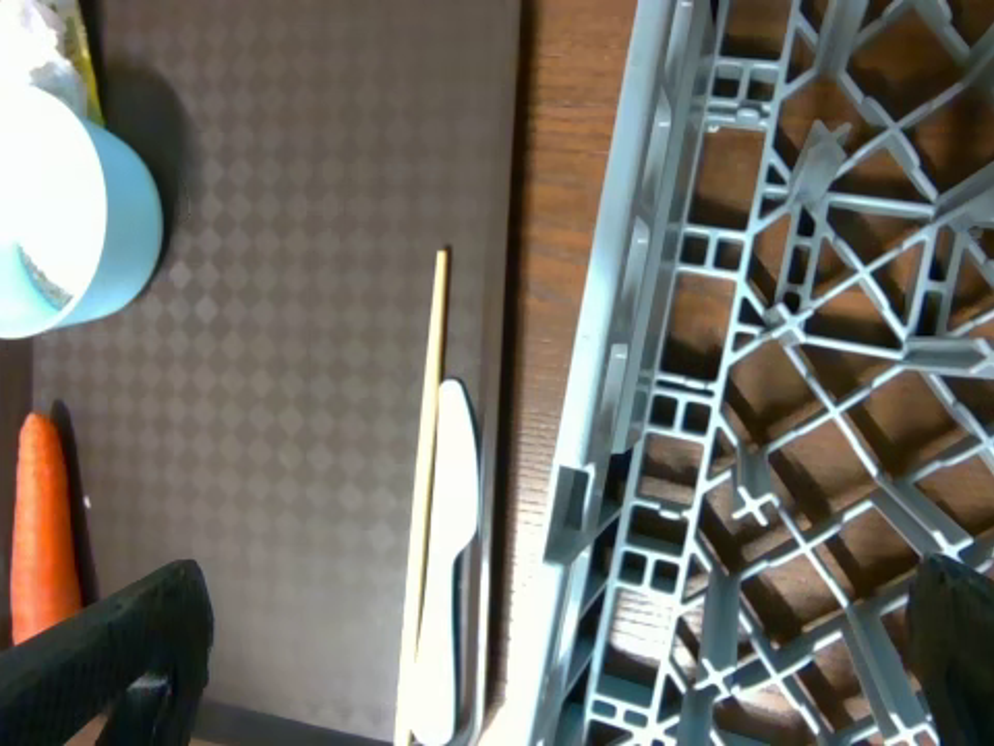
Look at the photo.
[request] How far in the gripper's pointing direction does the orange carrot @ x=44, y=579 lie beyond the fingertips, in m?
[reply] 0.201
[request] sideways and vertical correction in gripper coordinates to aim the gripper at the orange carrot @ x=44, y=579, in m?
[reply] left 0.278 and down 0.177
